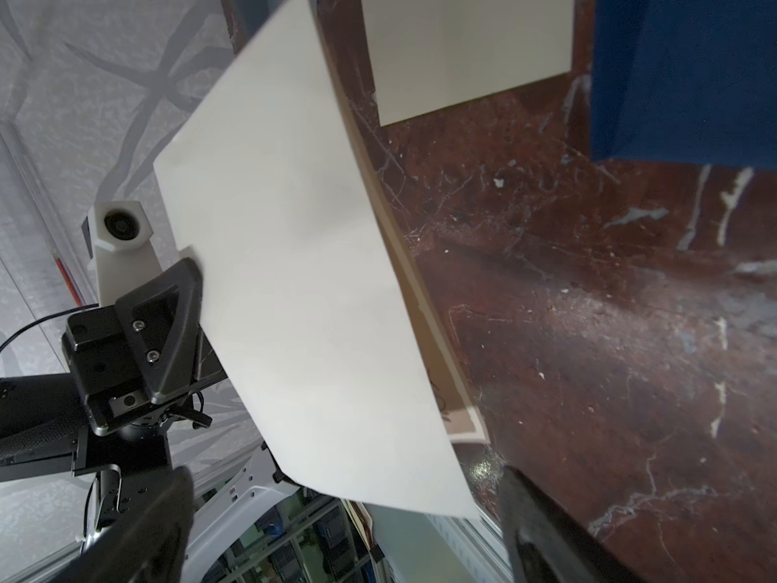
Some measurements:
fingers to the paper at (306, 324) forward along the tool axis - 5.7 centimeters
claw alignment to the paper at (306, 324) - left by 1.7 centimeters, then up by 1.5 centimeters
